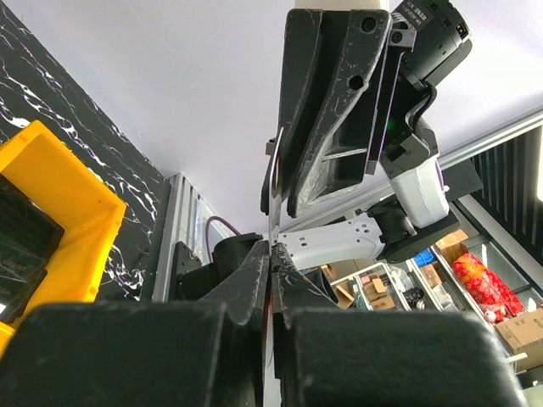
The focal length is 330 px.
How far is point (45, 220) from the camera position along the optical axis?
1.127 feet

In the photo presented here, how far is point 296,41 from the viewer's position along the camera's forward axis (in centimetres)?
18.4

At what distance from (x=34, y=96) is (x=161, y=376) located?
52.4cm

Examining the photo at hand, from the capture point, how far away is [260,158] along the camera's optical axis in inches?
29.75

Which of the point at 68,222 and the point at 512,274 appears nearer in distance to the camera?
the point at 68,222

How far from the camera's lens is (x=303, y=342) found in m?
0.03

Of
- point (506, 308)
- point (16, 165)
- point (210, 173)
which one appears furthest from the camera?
point (506, 308)

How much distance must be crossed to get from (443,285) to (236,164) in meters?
2.78

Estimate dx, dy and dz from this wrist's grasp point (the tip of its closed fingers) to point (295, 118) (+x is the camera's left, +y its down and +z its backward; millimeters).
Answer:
(-14, -66, -25)

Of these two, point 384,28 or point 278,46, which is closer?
point 384,28

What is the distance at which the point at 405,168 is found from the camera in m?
0.33

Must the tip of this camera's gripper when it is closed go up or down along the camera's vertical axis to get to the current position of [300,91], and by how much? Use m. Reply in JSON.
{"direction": "up", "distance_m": 0.082}

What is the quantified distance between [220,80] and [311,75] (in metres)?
0.50

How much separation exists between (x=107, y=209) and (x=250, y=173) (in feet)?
1.48

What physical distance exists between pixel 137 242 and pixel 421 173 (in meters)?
0.40

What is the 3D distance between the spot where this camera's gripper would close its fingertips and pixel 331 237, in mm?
372

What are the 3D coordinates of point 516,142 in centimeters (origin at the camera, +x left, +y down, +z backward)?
(-222.6, -58.3, -298.9)

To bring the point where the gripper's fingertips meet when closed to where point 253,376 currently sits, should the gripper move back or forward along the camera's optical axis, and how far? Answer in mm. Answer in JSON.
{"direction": "back", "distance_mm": 87}

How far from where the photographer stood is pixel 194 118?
0.67 metres

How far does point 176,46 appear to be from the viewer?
583mm

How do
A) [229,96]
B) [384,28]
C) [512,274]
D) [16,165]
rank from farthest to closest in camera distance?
[512,274] > [229,96] > [16,165] > [384,28]

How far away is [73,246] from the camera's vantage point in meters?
0.33

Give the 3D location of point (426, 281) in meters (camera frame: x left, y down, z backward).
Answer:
(-1.327, 0.644, -2.841)

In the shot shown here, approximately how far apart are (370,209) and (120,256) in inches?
15.18

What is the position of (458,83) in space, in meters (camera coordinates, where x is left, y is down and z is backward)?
(-0.392, -0.260, -0.691)

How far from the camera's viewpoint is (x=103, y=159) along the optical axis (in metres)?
0.50

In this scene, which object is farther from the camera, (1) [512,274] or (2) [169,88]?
(1) [512,274]
